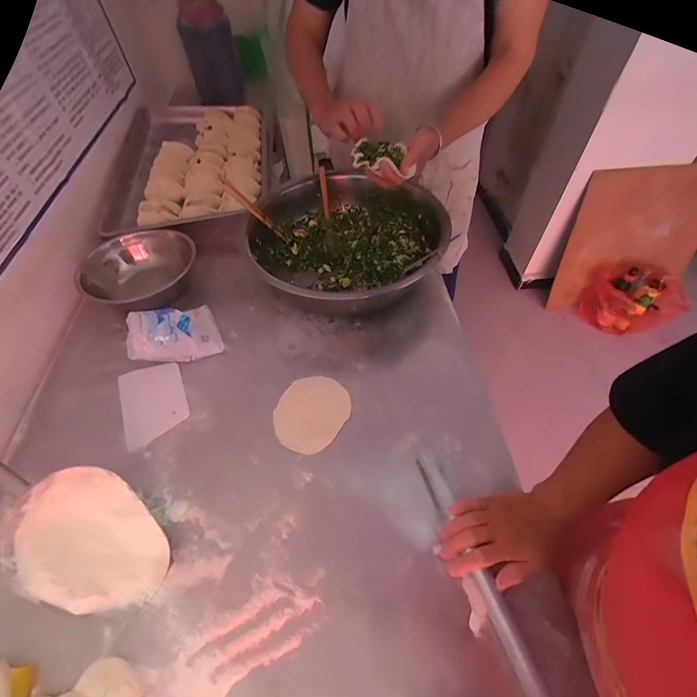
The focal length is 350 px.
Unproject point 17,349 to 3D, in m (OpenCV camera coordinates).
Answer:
(-0.561, 0.001, 0.591)

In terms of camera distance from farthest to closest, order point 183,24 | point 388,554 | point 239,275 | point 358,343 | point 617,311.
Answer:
point 617,311 > point 183,24 > point 239,275 > point 358,343 > point 388,554

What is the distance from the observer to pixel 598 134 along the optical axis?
1408 mm

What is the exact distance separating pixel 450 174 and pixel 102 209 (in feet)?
2.689

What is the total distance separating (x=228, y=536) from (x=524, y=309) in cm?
162.0

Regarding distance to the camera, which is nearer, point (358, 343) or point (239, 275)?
point (358, 343)

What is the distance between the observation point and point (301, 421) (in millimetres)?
565

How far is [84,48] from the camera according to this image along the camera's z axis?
2.826 ft

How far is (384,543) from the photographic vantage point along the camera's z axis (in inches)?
18.56

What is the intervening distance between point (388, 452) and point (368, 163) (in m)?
0.473

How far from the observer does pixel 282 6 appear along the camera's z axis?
1.420m

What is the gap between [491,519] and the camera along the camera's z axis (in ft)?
1.446

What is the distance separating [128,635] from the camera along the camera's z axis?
42.1 centimetres

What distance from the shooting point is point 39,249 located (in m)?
0.672

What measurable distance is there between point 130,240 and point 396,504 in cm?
73.2

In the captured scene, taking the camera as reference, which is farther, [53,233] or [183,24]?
[183,24]

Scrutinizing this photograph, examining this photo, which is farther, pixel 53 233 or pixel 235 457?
pixel 53 233

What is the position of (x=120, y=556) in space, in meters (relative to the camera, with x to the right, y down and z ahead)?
(-0.289, 0.264, 0.442)

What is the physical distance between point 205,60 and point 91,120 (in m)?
0.567

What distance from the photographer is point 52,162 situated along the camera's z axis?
729mm

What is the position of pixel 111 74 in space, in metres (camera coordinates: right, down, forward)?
(-0.656, -0.760, 0.966)

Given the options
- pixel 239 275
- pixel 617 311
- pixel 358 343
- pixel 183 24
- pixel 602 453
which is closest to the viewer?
pixel 602 453

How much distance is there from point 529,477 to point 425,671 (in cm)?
111.0
